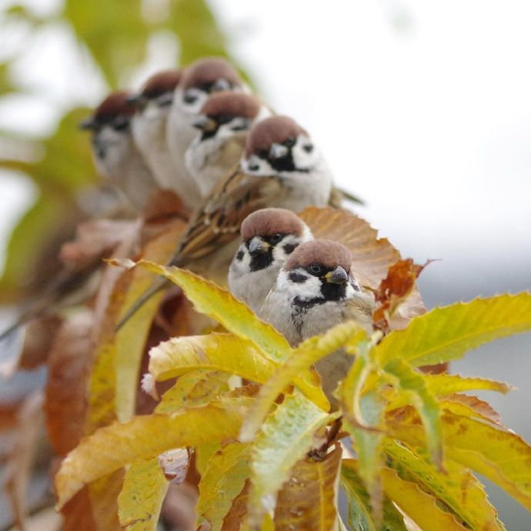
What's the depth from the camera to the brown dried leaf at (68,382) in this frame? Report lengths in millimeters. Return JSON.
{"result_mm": 545}
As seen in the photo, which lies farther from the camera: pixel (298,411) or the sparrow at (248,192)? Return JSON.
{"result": "sparrow at (248,192)"}
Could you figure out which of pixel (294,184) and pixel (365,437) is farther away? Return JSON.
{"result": "pixel (294,184)"}
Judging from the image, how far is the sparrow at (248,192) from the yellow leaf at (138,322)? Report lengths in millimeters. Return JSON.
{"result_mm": 76}
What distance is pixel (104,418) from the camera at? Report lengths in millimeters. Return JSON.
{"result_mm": 500}
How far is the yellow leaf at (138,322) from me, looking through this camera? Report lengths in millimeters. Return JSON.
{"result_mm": 534}
